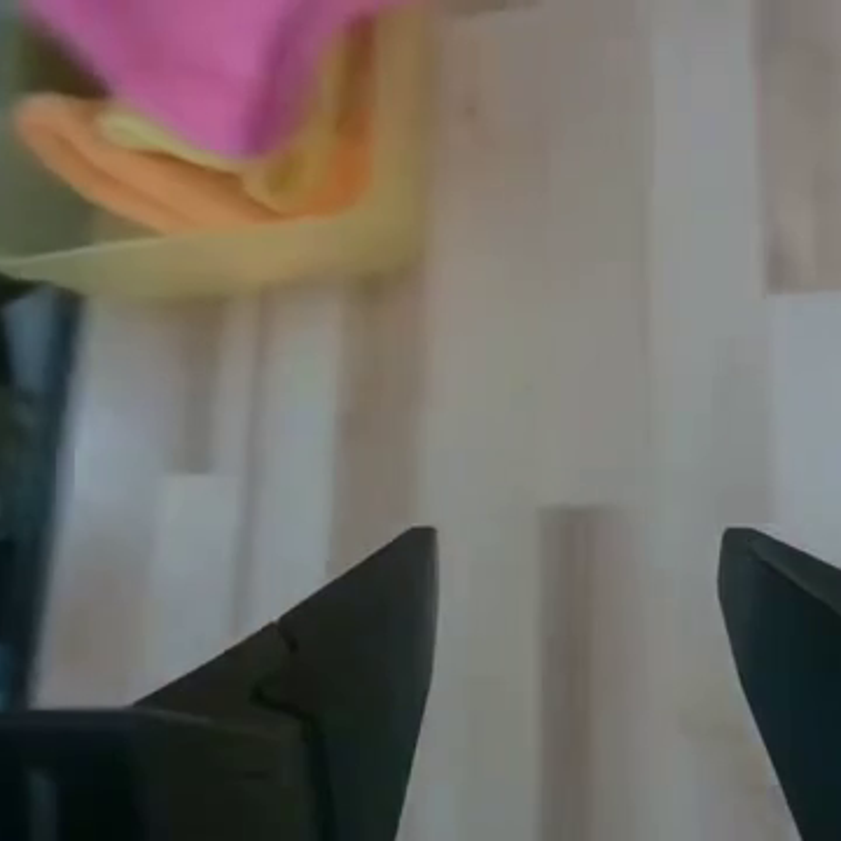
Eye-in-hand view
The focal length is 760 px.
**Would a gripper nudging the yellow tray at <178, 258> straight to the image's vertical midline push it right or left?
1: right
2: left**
1

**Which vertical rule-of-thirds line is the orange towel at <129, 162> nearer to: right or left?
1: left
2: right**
1

